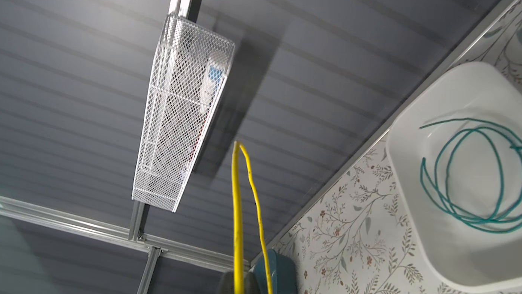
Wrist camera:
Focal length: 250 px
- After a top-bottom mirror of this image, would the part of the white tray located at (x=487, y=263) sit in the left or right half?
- Right
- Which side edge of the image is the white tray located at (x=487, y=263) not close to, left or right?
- Left
